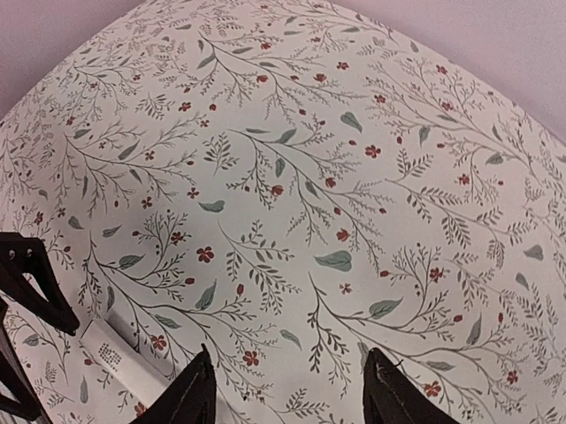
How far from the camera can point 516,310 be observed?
0.744 ft

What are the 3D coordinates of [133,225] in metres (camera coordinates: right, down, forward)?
(-0.160, 0.017, 0.294)

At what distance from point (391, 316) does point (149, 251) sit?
237mm

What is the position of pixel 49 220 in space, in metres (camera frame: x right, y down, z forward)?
(-0.300, 0.013, 0.306)

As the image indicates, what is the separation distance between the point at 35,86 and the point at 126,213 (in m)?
0.452

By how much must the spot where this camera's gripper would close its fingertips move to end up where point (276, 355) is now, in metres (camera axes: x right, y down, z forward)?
(-0.008, 0.071, 0.142)

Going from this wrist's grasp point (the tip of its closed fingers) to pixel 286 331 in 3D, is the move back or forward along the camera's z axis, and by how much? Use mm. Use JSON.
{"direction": "forward", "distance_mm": 150}

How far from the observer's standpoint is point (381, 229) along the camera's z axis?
0.273 m

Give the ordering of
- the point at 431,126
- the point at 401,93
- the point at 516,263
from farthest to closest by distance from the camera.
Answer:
the point at 401,93 → the point at 431,126 → the point at 516,263

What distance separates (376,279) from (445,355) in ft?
0.320

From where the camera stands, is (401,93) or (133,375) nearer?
(133,375)

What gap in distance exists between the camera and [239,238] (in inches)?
11.03

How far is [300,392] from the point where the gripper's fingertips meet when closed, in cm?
16.3

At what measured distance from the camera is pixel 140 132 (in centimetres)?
34.6

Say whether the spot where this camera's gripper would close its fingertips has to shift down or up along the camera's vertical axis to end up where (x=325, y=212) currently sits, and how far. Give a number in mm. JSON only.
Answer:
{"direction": "up", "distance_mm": 50}

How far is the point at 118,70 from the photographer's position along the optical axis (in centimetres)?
41.1

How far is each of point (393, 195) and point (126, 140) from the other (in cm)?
32.4

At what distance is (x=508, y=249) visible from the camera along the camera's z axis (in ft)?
0.826

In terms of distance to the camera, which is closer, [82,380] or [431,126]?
[82,380]

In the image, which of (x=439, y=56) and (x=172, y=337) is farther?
(x=439, y=56)

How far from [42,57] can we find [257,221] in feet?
2.073

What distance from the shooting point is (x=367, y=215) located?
0.280m

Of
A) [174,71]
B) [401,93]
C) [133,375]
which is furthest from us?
[174,71]

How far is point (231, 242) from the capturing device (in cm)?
27.9

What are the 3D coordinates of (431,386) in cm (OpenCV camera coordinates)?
(12.8, 15.4, 21.1)

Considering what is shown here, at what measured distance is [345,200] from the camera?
0.288m

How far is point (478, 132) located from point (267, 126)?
0.847 feet
